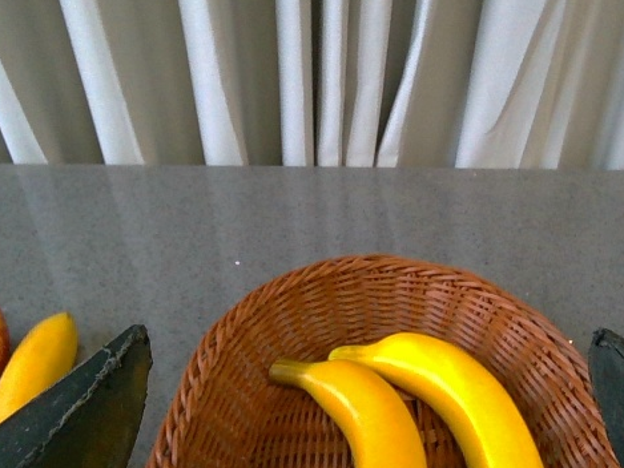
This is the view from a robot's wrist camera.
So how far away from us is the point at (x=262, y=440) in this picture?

Roughly 332 mm from the viewpoint.

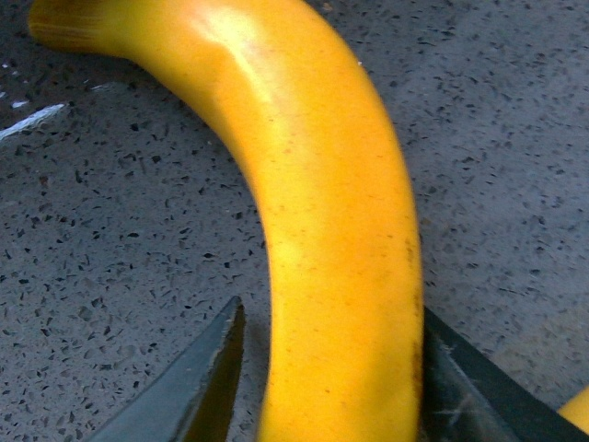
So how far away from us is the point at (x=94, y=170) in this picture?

Roughly 104 mm from the viewpoint.

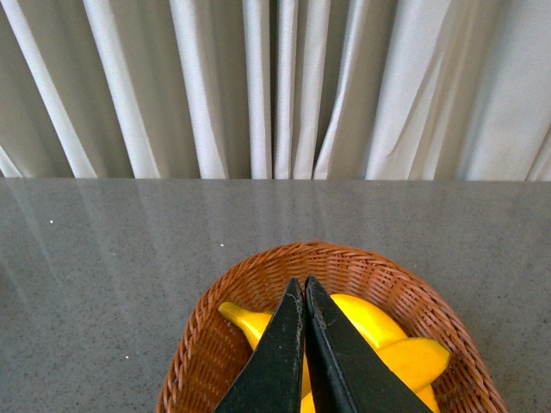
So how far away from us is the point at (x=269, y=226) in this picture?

Roughly 533 mm from the viewpoint.

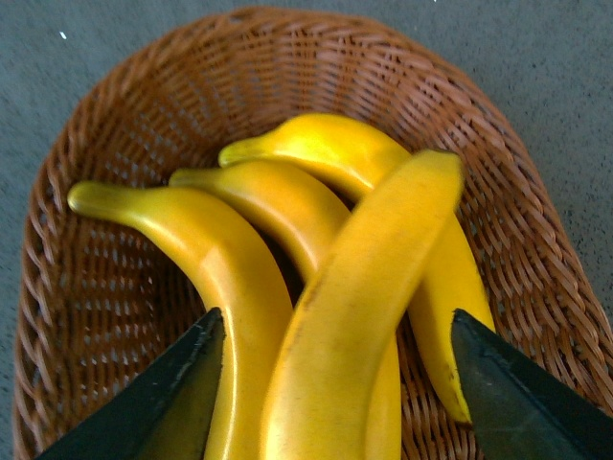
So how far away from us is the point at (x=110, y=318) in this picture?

Roughly 179 mm from the viewpoint.

